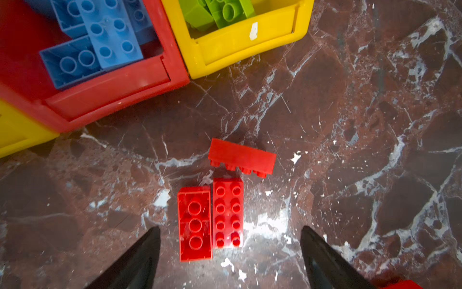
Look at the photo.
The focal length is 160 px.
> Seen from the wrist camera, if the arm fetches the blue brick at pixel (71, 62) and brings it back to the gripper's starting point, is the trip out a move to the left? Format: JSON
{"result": "yes"}
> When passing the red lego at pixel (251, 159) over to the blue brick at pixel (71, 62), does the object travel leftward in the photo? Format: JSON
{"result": "yes"}
